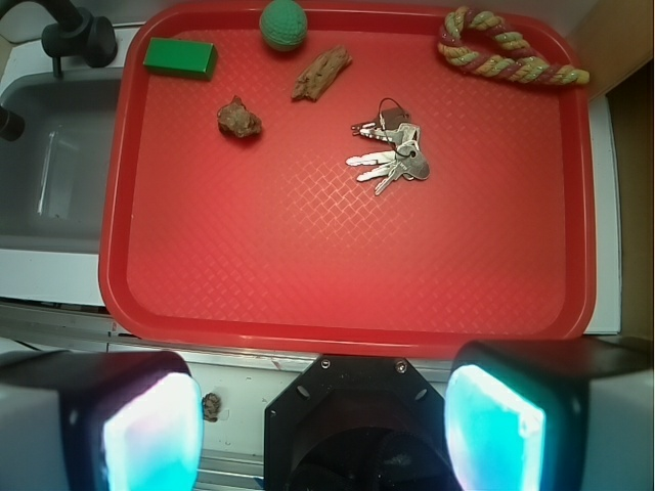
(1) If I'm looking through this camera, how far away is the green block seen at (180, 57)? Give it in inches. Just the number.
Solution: 11.5
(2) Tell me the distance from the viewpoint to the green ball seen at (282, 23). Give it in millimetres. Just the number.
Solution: 269
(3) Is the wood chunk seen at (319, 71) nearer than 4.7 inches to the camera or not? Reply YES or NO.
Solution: NO
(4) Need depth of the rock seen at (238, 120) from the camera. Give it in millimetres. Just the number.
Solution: 271
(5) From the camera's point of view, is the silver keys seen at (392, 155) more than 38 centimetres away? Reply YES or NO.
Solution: NO
